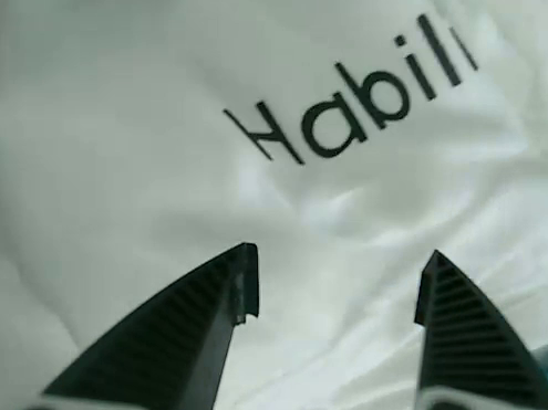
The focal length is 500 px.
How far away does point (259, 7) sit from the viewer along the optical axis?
0.472 feet

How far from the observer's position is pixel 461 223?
0.564ft

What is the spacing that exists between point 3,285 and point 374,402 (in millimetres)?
154

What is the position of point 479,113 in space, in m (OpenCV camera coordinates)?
(0.064, -0.029, 0.154)

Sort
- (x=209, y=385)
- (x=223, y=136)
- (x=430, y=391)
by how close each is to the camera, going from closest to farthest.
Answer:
1. (x=430, y=391)
2. (x=209, y=385)
3. (x=223, y=136)

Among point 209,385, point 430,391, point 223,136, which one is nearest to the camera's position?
point 430,391

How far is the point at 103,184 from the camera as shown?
0.170 metres

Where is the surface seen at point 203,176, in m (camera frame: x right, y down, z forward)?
(-0.024, -0.010, 0.166)

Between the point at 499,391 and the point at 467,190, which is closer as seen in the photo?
the point at 499,391

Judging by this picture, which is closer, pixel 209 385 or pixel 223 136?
pixel 209 385

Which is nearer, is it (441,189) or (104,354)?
(104,354)

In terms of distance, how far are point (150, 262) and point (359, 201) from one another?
79 millimetres

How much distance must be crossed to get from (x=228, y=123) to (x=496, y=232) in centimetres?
10.0

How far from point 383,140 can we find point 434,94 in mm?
21

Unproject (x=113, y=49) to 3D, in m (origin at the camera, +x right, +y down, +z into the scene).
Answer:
(-0.048, -0.047, 0.151)

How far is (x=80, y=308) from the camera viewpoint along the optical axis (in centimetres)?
19.4

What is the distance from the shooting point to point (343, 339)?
0.641 feet

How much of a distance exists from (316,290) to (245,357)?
4.3 cm

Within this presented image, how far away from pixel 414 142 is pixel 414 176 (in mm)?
12

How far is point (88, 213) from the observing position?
6.87 inches

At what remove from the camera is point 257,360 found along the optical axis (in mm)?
202

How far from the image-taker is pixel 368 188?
0.168 metres

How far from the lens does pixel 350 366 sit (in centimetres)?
20.1
